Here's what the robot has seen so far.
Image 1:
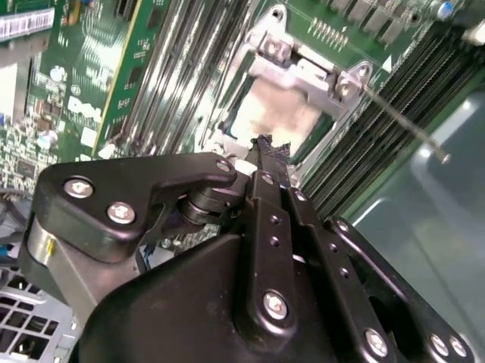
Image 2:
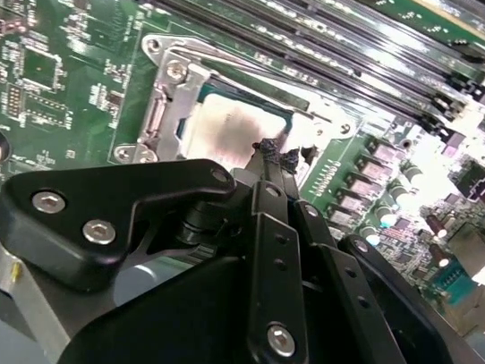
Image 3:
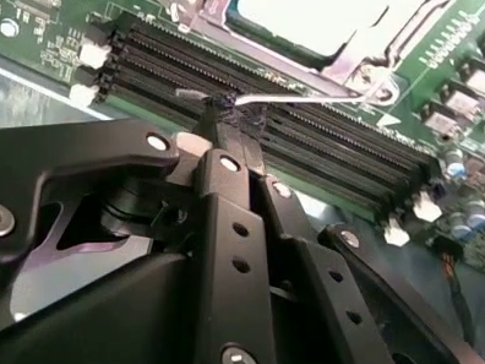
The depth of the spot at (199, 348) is 6.3 centimeters.
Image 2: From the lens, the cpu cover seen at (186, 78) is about 15.4 centimeters away.
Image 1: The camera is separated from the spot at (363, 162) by 19.5 centimeters.
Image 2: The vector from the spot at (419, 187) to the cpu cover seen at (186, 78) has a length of 12.3 centimeters.
